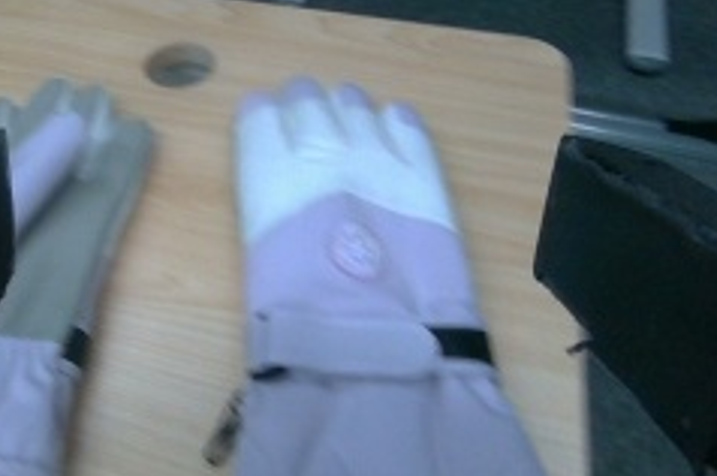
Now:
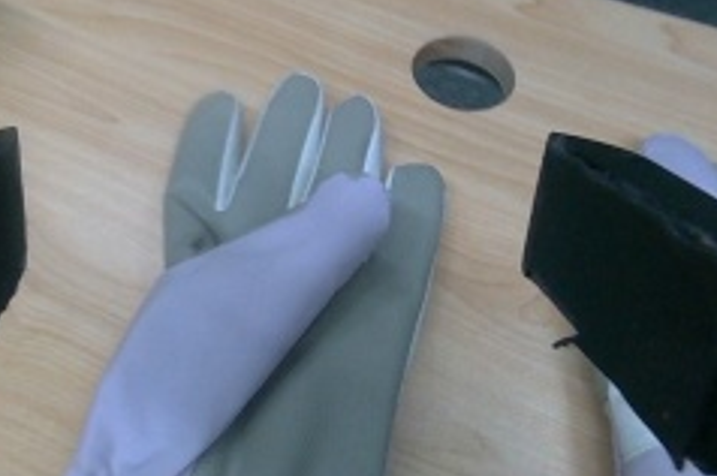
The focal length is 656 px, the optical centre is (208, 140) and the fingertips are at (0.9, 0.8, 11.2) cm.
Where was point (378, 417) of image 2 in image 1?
[82, 260]
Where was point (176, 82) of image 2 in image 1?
out of view
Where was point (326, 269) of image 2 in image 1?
[39, 174]
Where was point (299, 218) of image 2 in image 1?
[23, 145]
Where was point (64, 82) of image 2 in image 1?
out of view
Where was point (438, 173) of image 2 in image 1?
[148, 124]
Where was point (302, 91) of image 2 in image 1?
[53, 87]
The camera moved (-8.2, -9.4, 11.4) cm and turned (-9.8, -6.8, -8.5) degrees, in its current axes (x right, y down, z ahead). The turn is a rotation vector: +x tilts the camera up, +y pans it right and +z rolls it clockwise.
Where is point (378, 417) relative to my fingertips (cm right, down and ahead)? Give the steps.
Same point in image 1: (82, 260)
Lens distortion: small
Corrected for the turn = (82, 260) rotated by (9.8, 6.8, 8.5) degrees = (155, 132)
Shift in y = 132 − 417 = -285 px
Pixels from centre = 132 − 140 = -8 px
Depth = (focal length × move down − pixels from centre × move ahead) / shift = (656 × (-9.4) − (-8) × 11.4) / (-285) = (-6166.4 − (-91.2)) / (-285) = -6075.2 / (-285) = 21.3 cm
Right of the camera = (x − centre x) × depth / focal length = (378 − 208) × 21.3 / 656 = 5.5 cm
Down from the camera = (y − centre y) × depth / focal length = (417 − 140) × 21.3 / 656 = 9.0 cm
From the fingertips = (right, down, depth) − fingertips = (5.5, 9.0, 21.3) − (0.9, 0.8, 11.2) = (4.6, 8.2, 10.1) cm
If I closed now, would that point be between the fingertips? no
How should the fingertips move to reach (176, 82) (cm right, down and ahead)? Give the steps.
Same point in image 1: out of view, so can't triangulate
Depth by eye ≈ 33.7 cm
Right of the camera = (x − centre x) × depth / focal length = (176 − 208) × 33.7 / 656 = -1.6 cm
Down from the camera = (y − centre y) × depth / focal length = (82 − 140) × 33.7 / 656 = -3.0 cm
From the fingertips = (right, down, depth) − fingertips = (-1.6, -3.0, 33.7) − (0.9, 0.8, 11.2) = (-2.5, -3.8, 22.5) cm
If I closed now, would that point be between the fingertips? no
